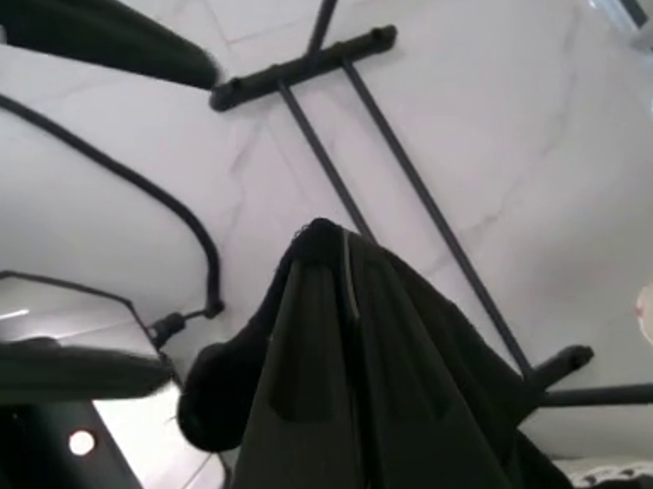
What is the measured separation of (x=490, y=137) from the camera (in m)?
1.136

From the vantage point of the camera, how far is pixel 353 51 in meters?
1.083

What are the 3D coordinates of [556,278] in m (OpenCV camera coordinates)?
(0.435, 0.066, 1.077)

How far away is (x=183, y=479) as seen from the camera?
59.2 centimetres

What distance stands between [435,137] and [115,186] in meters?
0.611

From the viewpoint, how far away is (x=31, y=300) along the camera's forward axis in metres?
0.620

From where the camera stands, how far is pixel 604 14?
1301mm

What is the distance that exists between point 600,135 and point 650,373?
0.494 m

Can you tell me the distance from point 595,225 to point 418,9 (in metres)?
0.574

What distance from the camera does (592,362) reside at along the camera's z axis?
104.3 centimetres

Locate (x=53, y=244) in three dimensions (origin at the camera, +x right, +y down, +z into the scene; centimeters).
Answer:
(-45.1, 0.0, 87.8)

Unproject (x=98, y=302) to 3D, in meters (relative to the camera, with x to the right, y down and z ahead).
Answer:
(-0.272, 0.069, 0.634)

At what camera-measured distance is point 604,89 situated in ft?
4.068

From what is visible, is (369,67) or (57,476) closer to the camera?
(57,476)

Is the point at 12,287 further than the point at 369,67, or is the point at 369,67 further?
the point at 369,67

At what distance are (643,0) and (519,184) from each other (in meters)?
0.555

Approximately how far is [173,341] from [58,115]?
0.447 metres

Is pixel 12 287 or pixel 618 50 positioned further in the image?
pixel 618 50

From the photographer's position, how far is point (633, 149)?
1.212m

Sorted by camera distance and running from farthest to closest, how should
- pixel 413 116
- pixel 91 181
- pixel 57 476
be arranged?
pixel 413 116 → pixel 91 181 → pixel 57 476

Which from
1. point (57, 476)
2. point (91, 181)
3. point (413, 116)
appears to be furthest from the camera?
point (413, 116)

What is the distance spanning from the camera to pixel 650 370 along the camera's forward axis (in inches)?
42.10

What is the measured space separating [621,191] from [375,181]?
20.79 inches
